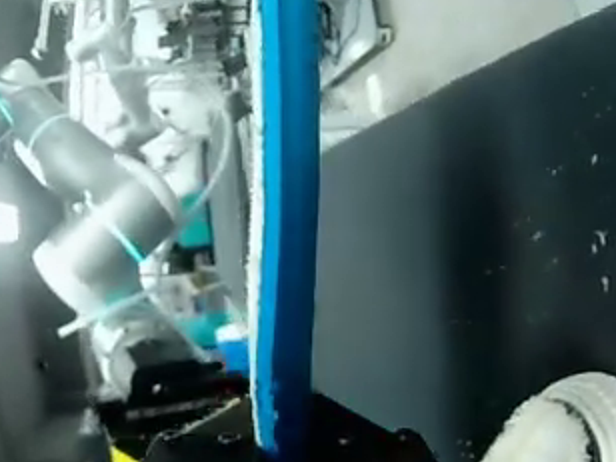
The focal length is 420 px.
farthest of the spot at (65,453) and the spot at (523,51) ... The spot at (65,453).
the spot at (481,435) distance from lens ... 0.264 m.
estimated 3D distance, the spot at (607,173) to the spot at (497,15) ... 1.169 m.
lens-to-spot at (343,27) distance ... 1.867 m.
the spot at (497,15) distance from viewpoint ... 1.058 m.
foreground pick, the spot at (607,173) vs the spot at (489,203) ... The spot at (607,173).
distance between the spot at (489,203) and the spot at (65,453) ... 5.751 m.
